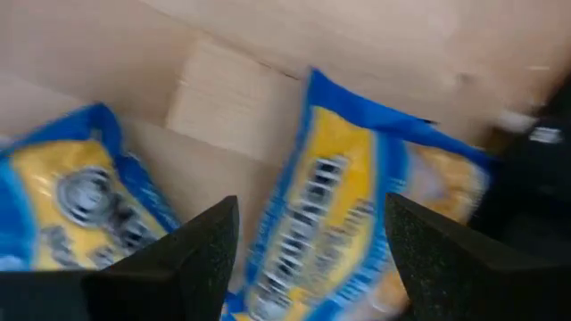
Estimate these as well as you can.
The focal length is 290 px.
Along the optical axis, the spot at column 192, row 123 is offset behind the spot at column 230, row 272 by 4.7cm.
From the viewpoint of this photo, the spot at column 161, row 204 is 12.9cm away.
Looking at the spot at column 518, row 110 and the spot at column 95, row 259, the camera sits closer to the spot at column 95, row 259.
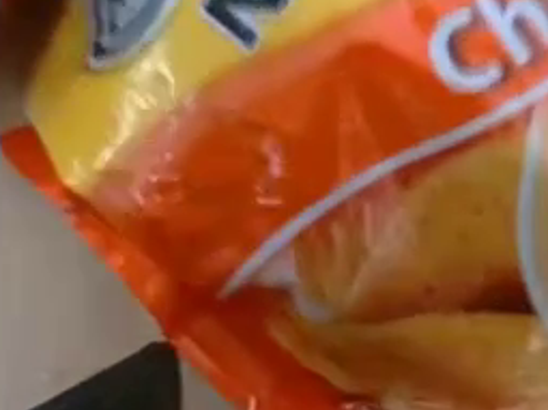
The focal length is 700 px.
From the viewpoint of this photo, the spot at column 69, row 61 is 8.1cm away.
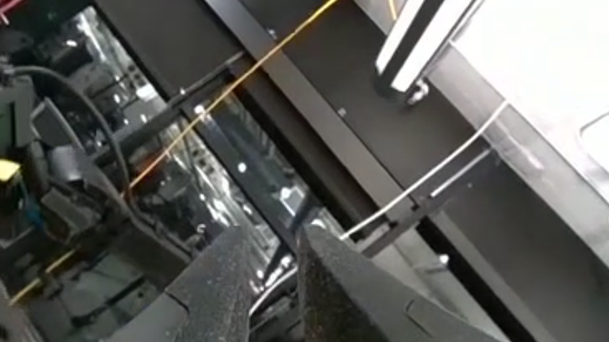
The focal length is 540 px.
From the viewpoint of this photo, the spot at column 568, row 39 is 280.5cm away.
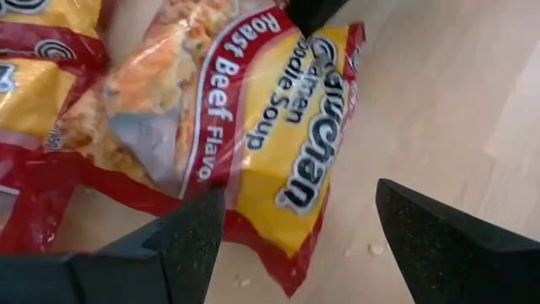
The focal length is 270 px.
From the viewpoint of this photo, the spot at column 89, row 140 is 10.9cm away.
